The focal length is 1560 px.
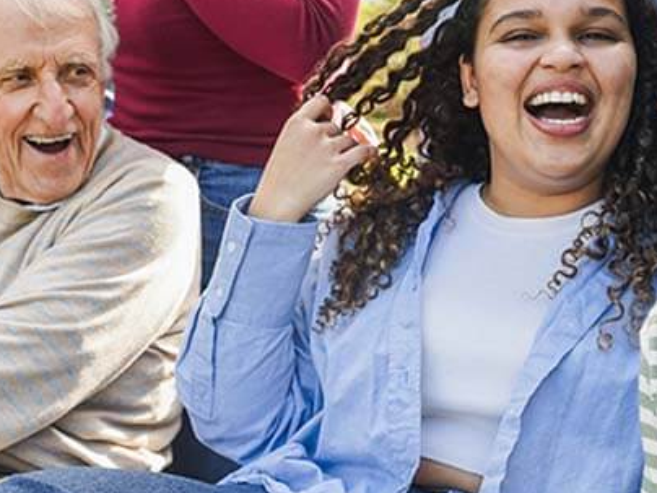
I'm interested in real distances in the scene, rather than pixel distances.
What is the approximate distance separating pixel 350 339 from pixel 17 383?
0.60 m

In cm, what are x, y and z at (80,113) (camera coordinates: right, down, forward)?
(-46, -25, 288)

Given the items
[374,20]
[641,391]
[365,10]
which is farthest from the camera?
[365,10]

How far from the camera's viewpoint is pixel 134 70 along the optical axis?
333cm

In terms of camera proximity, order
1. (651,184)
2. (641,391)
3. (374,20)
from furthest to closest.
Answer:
1. (374,20)
2. (651,184)
3. (641,391)

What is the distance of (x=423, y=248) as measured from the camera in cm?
248

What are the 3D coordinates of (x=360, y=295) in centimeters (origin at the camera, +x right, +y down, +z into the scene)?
(5, 8, 248)

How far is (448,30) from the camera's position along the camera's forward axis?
265 centimetres

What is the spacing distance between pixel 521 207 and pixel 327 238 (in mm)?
334

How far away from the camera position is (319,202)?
2.56 m

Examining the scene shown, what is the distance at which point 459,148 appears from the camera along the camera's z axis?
262 centimetres

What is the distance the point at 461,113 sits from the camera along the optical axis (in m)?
2.64

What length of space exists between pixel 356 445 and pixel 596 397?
38cm

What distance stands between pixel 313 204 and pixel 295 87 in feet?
2.81

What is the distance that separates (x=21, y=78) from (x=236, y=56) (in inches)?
21.0

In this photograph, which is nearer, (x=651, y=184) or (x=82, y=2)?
(x=651, y=184)

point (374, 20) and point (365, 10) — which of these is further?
point (365, 10)

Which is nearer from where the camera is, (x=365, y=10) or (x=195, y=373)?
(x=195, y=373)

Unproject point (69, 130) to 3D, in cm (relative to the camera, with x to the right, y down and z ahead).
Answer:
(-48, -21, 286)

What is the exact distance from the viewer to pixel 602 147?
2399 millimetres

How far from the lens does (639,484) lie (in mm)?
2200

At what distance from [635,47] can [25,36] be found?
112 cm

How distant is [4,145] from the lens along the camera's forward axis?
2904 millimetres
